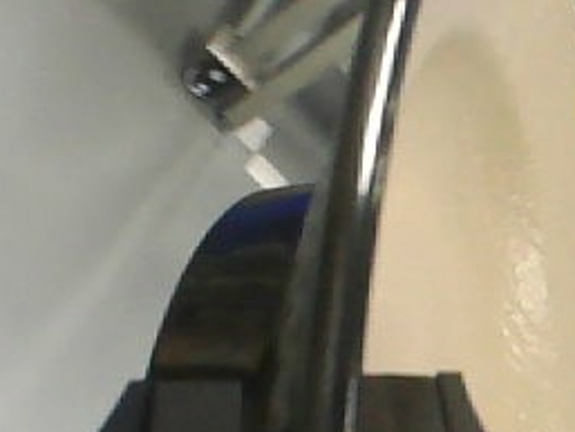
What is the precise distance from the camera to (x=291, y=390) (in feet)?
0.319

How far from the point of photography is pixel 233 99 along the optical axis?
1.626m

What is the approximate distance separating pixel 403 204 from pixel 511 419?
7.7 centimetres

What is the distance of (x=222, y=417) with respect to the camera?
10.1 cm

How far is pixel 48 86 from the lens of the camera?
1.480 m

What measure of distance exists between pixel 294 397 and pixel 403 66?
0.115ft

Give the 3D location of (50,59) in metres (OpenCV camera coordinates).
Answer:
(-0.323, -0.214, 1.501)

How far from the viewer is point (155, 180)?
153.8 centimetres

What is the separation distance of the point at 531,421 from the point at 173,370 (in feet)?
0.498

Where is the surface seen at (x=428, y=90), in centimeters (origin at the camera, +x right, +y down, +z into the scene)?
(2.4, -2.2, 19.0)

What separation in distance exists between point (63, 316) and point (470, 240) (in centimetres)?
117.6

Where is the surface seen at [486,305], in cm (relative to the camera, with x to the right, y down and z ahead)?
(4.2, 1.9, 23.1)

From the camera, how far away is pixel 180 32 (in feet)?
5.560

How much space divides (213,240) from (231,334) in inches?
1.47

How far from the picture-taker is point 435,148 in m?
0.199

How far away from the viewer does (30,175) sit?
140.1 centimetres

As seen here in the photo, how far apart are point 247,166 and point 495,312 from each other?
4.770ft

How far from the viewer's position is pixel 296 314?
99 mm
